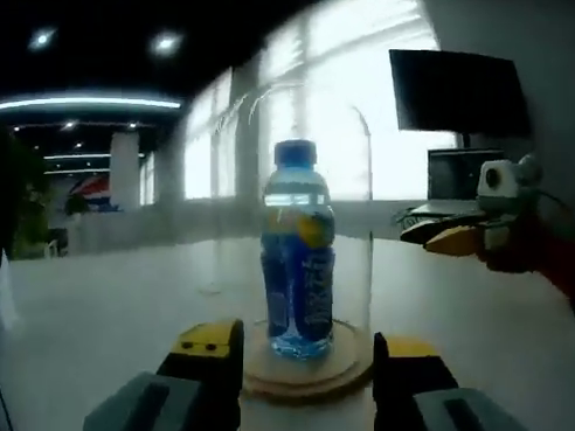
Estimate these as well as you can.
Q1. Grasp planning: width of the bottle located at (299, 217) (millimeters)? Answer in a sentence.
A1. A gripper closing on the bottle located at (299, 217) needs an opening of about 62 mm.

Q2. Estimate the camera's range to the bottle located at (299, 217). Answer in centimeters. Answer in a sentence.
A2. The distance from the camera to the bottle located at (299, 217) is 20.4 cm.

